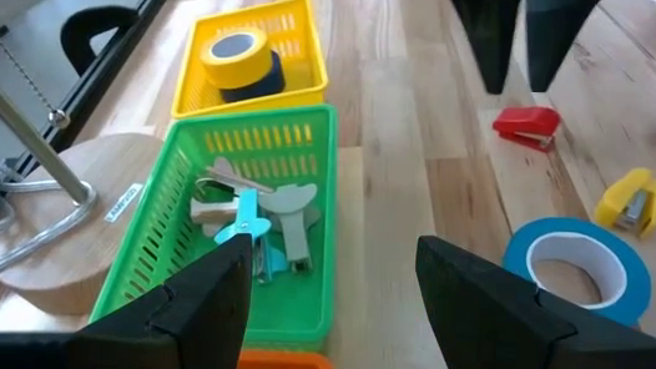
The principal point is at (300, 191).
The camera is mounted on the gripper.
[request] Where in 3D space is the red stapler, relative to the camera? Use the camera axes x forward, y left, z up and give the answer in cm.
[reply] (27.4, -15.4, 4.5)
